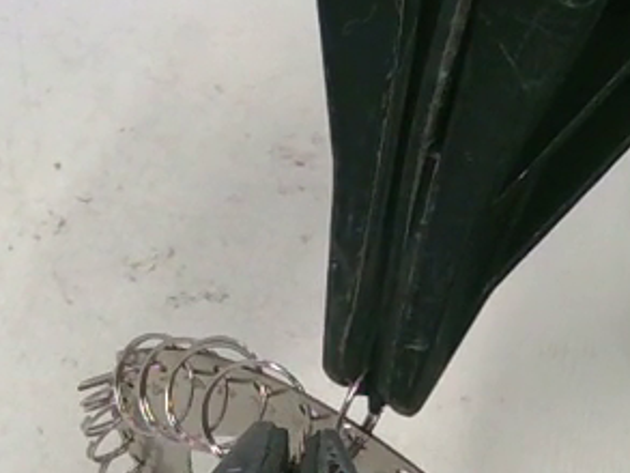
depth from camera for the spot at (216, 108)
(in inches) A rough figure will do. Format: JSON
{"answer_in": 22}
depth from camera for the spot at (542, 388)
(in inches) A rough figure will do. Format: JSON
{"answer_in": 17}
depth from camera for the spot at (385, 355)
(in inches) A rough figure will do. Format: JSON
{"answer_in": 6}
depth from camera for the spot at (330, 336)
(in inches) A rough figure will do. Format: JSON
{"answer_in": 6}
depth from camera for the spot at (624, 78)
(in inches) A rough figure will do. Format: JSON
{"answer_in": 6}
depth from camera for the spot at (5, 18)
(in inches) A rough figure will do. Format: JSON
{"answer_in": 23}
